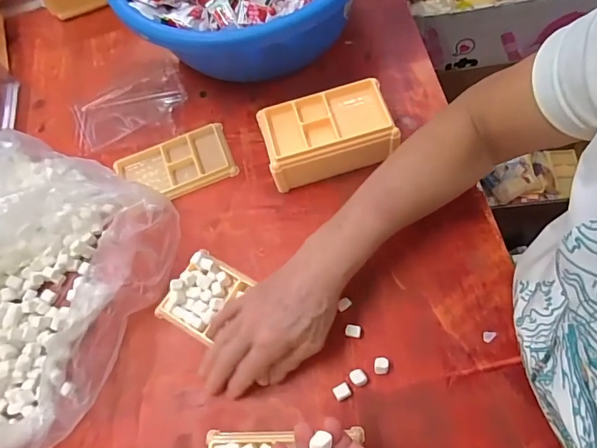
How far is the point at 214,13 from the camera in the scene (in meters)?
0.512

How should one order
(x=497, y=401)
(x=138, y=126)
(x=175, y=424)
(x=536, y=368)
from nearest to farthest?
(x=536, y=368), (x=497, y=401), (x=175, y=424), (x=138, y=126)

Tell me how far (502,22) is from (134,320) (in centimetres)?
75.4

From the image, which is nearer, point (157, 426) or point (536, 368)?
point (536, 368)

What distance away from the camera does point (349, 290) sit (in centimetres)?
42.9

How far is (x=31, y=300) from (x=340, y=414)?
1.122ft

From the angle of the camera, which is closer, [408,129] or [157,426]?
[157,426]

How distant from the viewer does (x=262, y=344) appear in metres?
0.368

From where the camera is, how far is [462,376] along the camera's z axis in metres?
0.384

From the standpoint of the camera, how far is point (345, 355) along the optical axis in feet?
1.338

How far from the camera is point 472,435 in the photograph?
1.193ft

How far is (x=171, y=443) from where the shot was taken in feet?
1.323

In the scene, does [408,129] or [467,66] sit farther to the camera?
[467,66]

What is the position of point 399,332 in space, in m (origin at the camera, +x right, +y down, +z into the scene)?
(0.096, 0.103, 0.409)

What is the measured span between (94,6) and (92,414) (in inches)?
22.75

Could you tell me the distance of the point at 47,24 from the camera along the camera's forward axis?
2.247ft

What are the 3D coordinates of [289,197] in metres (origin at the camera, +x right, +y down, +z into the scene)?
(-0.010, -0.030, 0.493)

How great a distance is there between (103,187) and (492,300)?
37.6 cm

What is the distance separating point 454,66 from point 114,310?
73.4 centimetres

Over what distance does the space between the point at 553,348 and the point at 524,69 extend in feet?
0.723

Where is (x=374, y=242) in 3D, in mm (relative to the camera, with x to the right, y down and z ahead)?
(68, 17, 383)

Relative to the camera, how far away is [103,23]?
0.665 metres

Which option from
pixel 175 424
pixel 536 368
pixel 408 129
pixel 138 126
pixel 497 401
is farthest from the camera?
pixel 138 126
